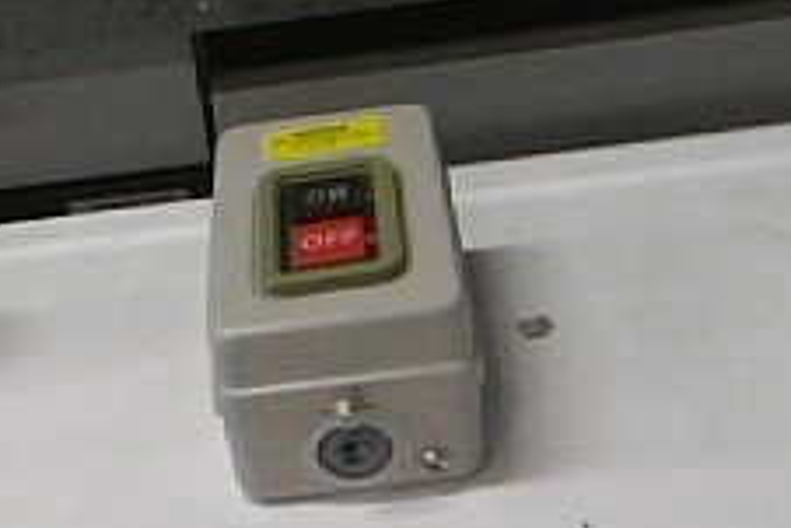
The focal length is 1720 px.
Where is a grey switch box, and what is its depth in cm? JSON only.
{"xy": [351, 372], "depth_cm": 37.1}
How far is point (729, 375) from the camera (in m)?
0.407
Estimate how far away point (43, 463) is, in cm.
42.6
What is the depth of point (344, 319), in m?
0.365
